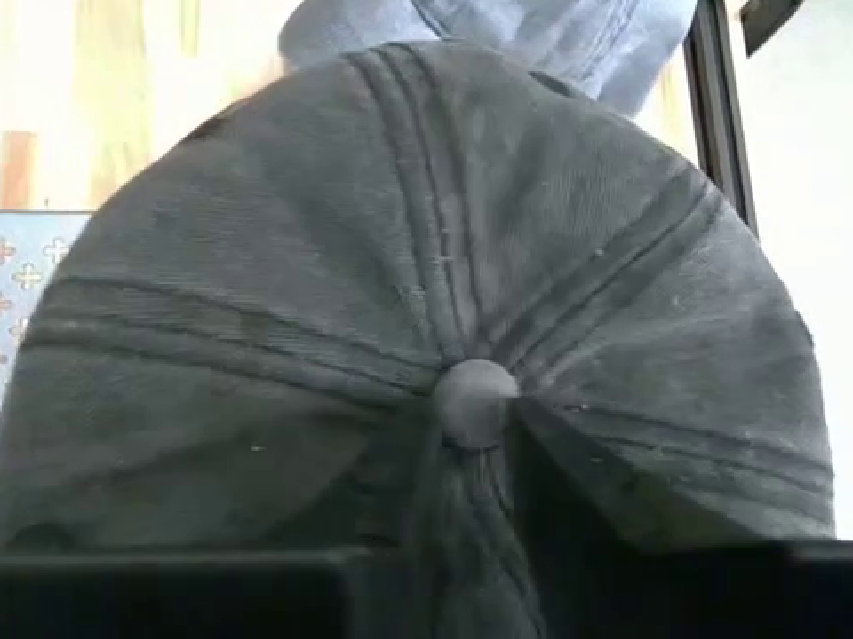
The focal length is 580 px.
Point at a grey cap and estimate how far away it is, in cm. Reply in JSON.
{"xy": [416, 219], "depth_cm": 9.7}
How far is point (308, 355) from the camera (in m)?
0.091
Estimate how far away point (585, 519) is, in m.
0.067
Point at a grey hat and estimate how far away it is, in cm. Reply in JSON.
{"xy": [601, 43], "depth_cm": 30.6}
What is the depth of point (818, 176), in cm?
141.8
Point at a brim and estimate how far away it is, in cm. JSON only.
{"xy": [333, 27], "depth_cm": 30.6}
